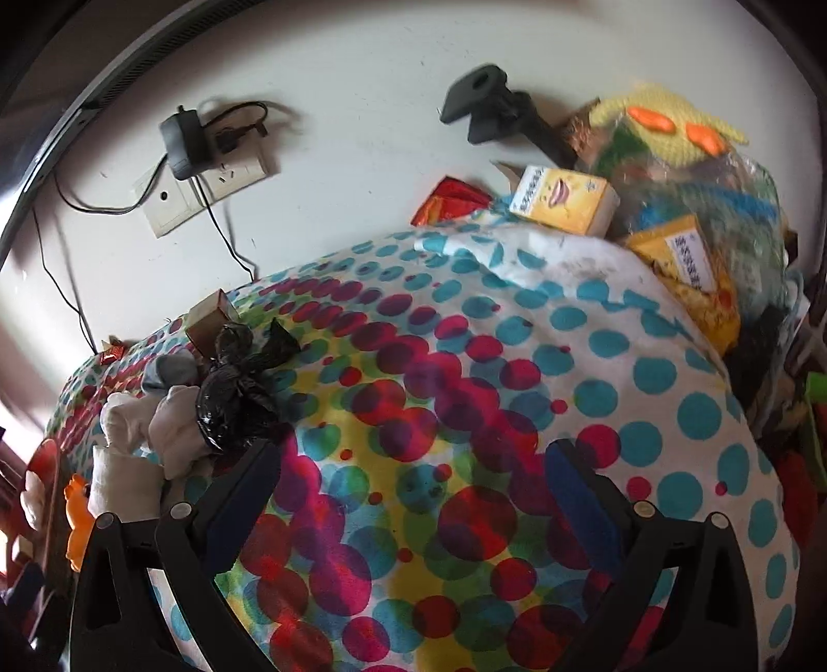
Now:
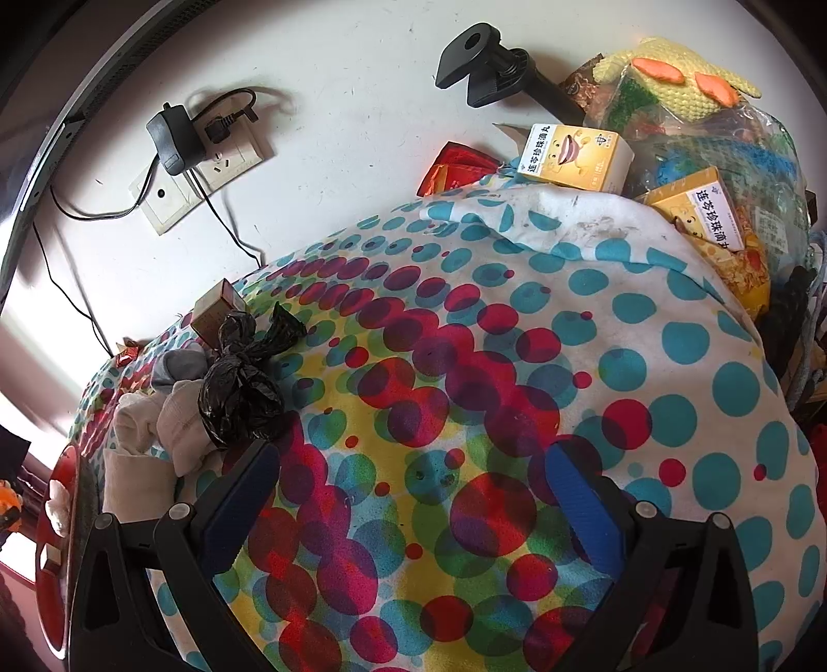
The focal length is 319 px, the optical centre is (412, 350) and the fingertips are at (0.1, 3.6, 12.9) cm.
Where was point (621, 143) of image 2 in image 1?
[608, 190]
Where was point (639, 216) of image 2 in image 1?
[619, 260]
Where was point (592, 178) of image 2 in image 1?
[579, 222]
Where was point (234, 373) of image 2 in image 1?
[233, 383]
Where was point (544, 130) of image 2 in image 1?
[538, 173]
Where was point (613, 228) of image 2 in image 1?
[594, 270]
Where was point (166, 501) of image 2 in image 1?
[153, 502]
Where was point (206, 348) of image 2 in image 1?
[197, 356]
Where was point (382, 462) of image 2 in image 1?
[374, 474]
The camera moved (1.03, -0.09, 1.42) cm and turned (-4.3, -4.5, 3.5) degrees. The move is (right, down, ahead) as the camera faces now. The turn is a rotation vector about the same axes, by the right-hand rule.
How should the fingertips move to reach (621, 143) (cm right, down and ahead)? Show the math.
In image 1: (608, 190)
Lens distortion: too large to triangulate
Depth ≈ 14.9 cm
Right of the camera ≈ 14.4 cm
Down from the camera ≈ -14.3 cm
Offset = (right, down, depth) − fingertips = (14.4, -14.3, 14.9) − (0.1, 3.6, 12.9) = (14.3, -17.9, 2.0) cm
If I closed now, would that point be between the fingertips? no
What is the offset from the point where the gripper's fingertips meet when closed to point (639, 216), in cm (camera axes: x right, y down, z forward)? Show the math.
In image 1: (619, 260)
Lens distortion: too large to triangulate
Depth ≈ 14.5 cm
Right of the camera ≈ 13.8 cm
Down from the camera ≈ -8.2 cm
Offset = (right, down, depth) − fingertips = (13.8, -8.2, 14.5) − (0.1, 3.6, 12.9) = (13.7, -11.8, 1.6) cm
If I closed now, would that point be between the fingertips? no
